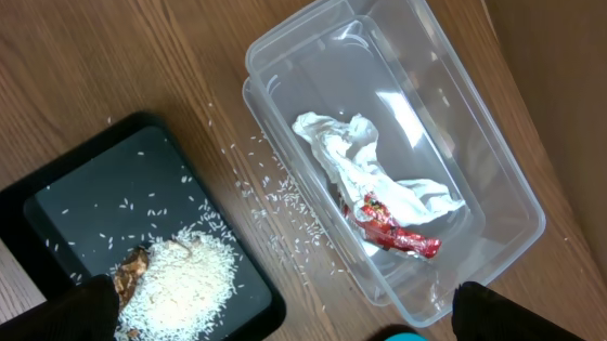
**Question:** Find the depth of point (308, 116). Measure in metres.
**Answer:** 0.407 metres

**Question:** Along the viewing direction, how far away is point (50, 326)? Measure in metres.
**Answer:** 0.066 metres

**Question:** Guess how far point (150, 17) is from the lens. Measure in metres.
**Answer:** 0.384 metres

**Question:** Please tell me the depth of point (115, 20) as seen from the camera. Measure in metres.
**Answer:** 0.375 metres

